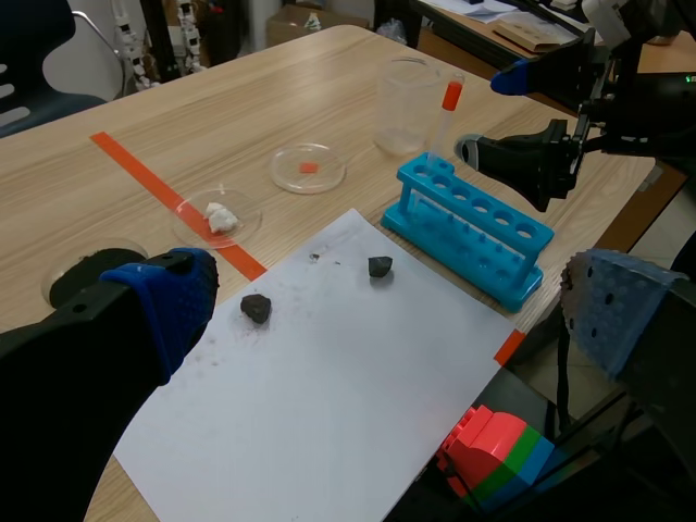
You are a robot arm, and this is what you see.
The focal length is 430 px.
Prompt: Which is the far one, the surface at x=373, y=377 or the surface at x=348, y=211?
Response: The surface at x=348, y=211.

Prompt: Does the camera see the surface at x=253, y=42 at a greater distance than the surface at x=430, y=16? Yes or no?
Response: Yes.

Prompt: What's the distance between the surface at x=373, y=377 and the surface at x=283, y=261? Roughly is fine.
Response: 144 millimetres.

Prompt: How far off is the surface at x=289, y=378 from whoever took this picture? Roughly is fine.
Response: 332 millimetres.

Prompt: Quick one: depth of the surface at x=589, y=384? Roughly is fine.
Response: 1102 millimetres.

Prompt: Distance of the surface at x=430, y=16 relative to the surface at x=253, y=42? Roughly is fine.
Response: 1411 millimetres.

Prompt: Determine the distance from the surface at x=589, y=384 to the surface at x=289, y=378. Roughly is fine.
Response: 1041 millimetres.

